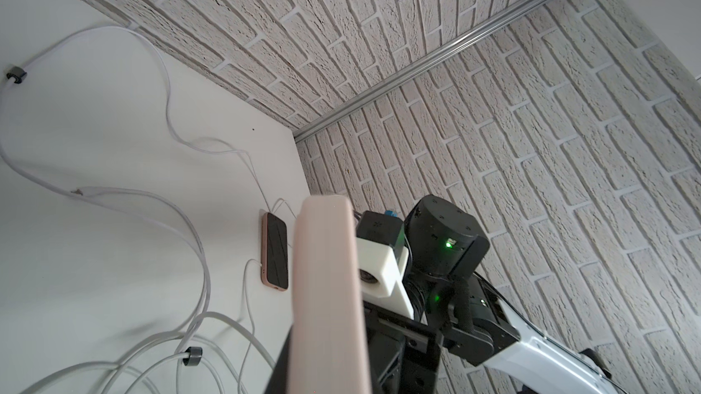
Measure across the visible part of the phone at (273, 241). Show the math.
Actual size ≈ 14.3 cm
Opposite edges: (273, 215), (275, 288)
Apparent size = sqrt((275 - 273)^2 + (288 - 215)^2) = 73 px
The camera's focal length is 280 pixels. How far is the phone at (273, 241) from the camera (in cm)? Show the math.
Depth = focal length * actual size / apparent size = 280 * 14.3 / 73 = 54.8 cm
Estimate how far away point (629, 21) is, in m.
0.669
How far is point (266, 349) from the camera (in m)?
0.470
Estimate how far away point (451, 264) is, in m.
0.259
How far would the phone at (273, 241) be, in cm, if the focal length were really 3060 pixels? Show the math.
Depth = focal length * actual size / apparent size = 3060 * 14.3 / 73 = 599.4 cm
